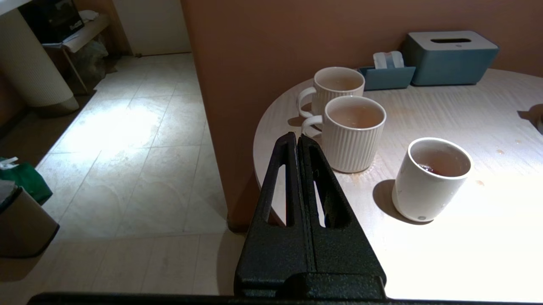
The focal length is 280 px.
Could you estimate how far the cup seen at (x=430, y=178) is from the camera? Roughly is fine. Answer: Roughly 33 centimeters.
